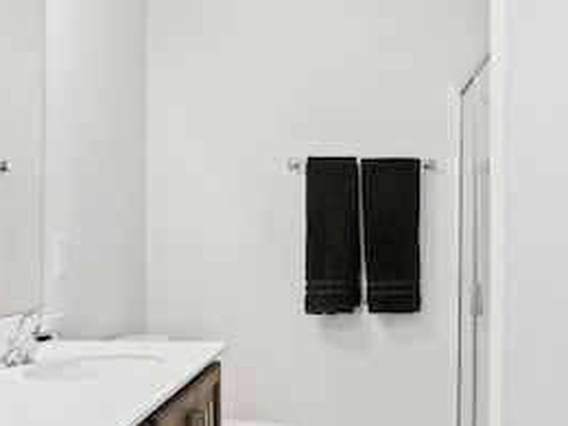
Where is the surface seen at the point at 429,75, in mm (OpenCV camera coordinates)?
(628, -587, 3209)

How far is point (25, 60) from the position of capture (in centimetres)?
223

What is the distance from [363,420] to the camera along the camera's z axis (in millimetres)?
3213

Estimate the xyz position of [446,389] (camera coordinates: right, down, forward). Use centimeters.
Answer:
(71, 76, 318)

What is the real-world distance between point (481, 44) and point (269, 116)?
0.96 meters

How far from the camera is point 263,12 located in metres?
3.31

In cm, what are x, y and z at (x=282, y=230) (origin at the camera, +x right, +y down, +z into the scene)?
(0, 8, 328)

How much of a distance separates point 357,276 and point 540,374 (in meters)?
1.43

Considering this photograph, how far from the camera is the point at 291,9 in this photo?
3292 mm

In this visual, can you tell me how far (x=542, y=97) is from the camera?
1.78 metres

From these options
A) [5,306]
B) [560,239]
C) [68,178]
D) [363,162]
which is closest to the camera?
[560,239]

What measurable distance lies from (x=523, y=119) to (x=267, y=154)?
5.37ft

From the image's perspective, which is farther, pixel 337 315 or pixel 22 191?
pixel 337 315

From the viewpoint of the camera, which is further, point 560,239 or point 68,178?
point 68,178

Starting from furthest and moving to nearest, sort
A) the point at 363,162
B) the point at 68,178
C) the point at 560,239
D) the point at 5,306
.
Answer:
1. the point at 363,162
2. the point at 68,178
3. the point at 5,306
4. the point at 560,239

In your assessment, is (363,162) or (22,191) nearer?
(22,191)

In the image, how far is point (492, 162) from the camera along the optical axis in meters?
1.93

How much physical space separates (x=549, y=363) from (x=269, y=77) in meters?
1.92

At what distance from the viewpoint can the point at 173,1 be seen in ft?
11.0

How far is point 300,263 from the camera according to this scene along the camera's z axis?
327 centimetres

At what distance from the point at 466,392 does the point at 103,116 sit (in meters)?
1.72

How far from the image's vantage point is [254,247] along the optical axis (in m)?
3.29

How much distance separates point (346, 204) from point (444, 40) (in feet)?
2.70
